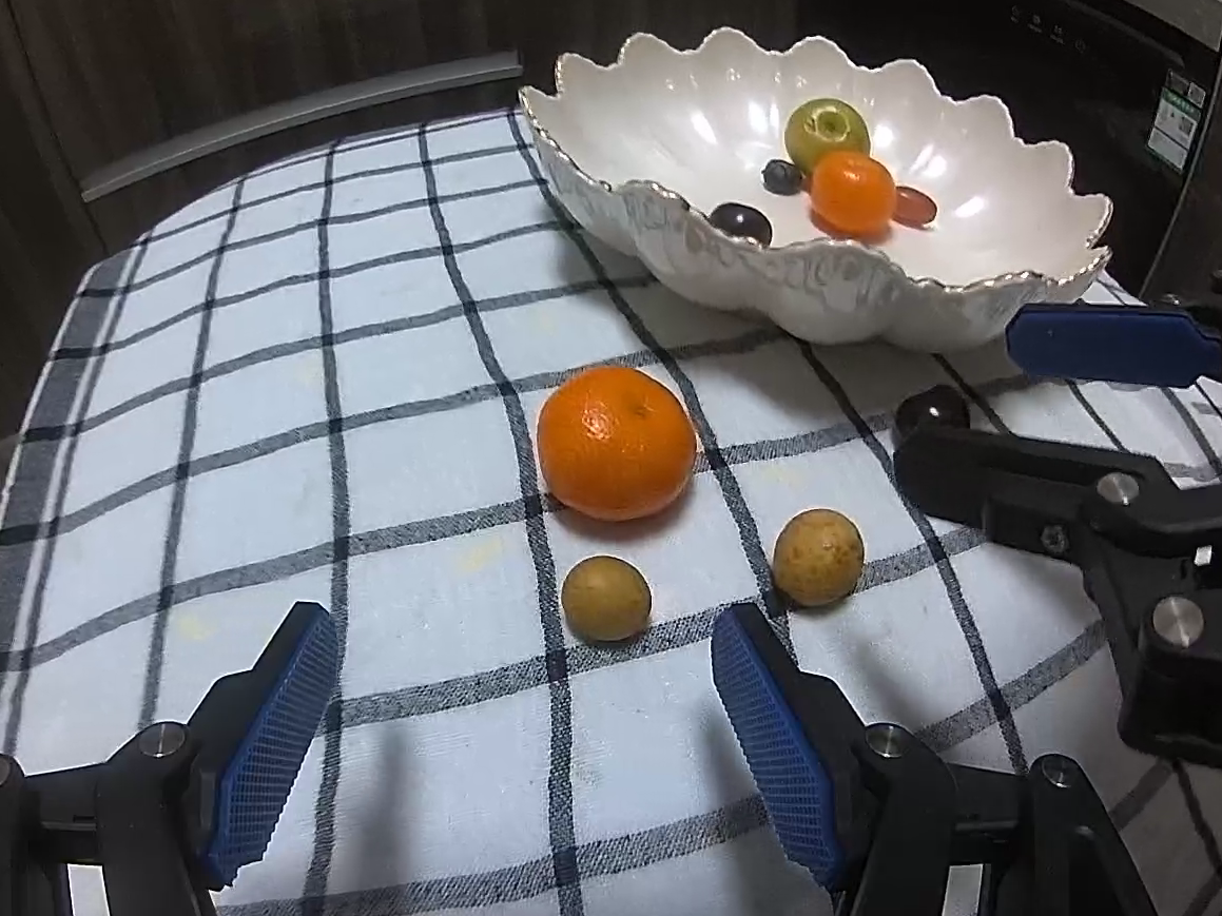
To grasp the orange at (616, 437), the gripper must open about 2in.
The distance from the blueberry at (739, 214) to the checked cloth at (522, 876) is 10in.
When the orange at (616, 437) and the blueberry at (739, 214) are compared by camera distance, the farther is the blueberry.
